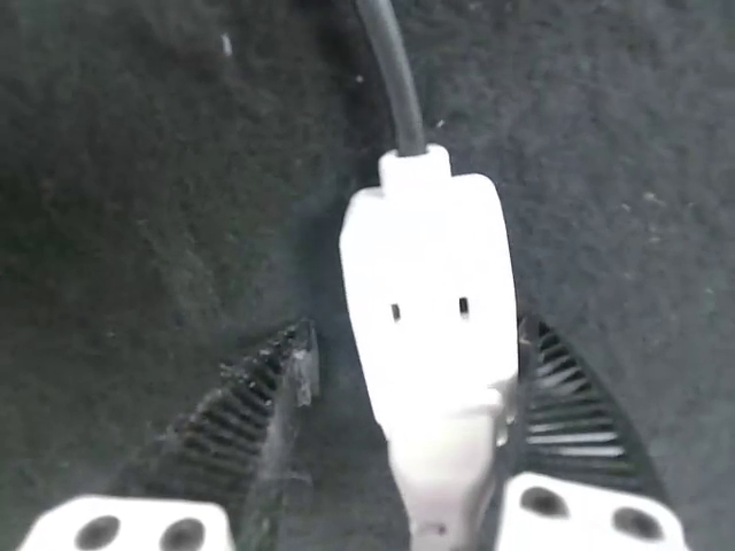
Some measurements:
Operator: how far between the point at <76, 63> and the point at <535, 161>
(in meters) A rough figure will do.
Robot: It comes to 0.08m.
Operator: how far between the point at <586, 467> and the point at <356, 394>
(in meters) A rough figure will do.
Robot: It comes to 0.06m.
Operator: how far between the point at <418, 365> and the point at <69, 102>
(in meters) A rough figure will do.
Robot: It comes to 0.08m.
